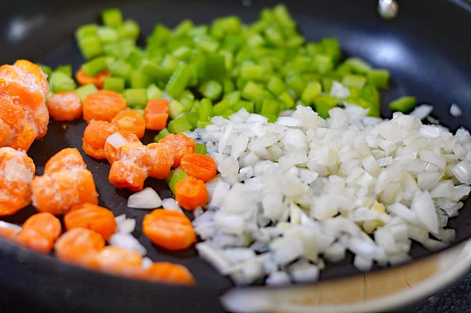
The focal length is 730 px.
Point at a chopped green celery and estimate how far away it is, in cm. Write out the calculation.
Location: (178, 80)
Edges: (171, 95), (186, 64)
Apparent size = sqrt((186 - 171)^2 + (95 - 64)^2) = 34 px
True size: about 1.8 cm
Distance from the camera = focal length * true size / apparent size = 730 * 1.8 / 34 = 38.6 cm
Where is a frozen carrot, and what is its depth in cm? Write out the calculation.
Location: (169, 229)
Edges: (143, 219), (196, 240)
Apparent size = sqrt((196 - 143)^2 + (240 - 219)^2) = 57 px
True size: about 2.3 cm
Distance from the camera = focal length * true size / apparent size = 730 * 2.3 / 57 = 29.5 cm
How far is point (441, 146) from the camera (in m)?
0.33
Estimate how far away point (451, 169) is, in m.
0.33
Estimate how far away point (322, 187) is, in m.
0.32
